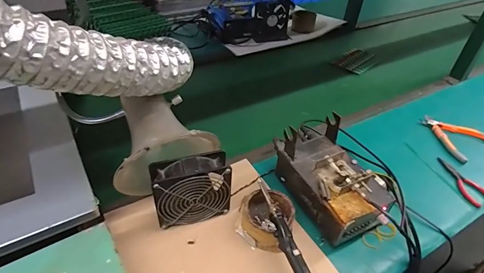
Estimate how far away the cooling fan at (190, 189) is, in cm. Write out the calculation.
Opposite edges: (152, 195), (231, 180)
Real span ≈ 12.9 cm
Apparent span = √((231 − 152)² + (195 − 180)²) = 80 px
Focal length ≈ 310 px
Distance = focal length × real span ÷ apparent span = 310 × 12.9 ÷ 80 = 50.0 cm
